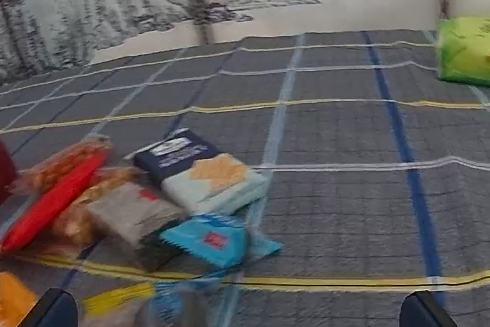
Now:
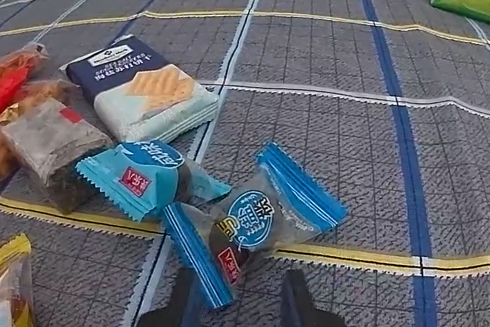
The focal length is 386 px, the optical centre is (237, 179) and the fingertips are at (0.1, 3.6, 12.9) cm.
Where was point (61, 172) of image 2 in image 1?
[148, 238]
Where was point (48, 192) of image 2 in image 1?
[135, 254]
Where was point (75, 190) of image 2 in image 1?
[158, 253]
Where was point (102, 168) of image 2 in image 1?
[184, 234]
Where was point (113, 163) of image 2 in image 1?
[194, 230]
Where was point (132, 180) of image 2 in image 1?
[213, 239]
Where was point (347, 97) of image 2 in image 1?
[369, 169]
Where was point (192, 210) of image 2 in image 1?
[255, 263]
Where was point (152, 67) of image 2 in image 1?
[208, 156]
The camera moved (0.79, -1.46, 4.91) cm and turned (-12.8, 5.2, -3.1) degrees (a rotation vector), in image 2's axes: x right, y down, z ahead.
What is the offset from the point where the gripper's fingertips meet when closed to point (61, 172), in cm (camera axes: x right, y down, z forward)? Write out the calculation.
In image 1: (148, 238)
Lens distortion: too large to triangulate
Estimated depth: about 15.5 cm
Right of the camera: about -7.6 cm
Down from the camera: about -0.3 cm
Offset = (right, down, depth) - fingertips = (-7.6, -0.3, 15.5) - (0.1, 3.6, 12.9) = (-7.7, -3.9, 2.6) cm
Between the fingers? no
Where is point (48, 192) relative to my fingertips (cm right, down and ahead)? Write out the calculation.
In image 1: (135, 254)
Lens distortion: too large to triangulate
Estimated depth: about 15.5 cm
Right of the camera: about -8.3 cm
Down from the camera: about 0.5 cm
Offset = (right, down, depth) - fingertips = (-8.3, 0.5, 15.5) - (0.1, 3.6, 12.9) = (-8.4, -3.1, 2.6) cm
Between the fingers? no
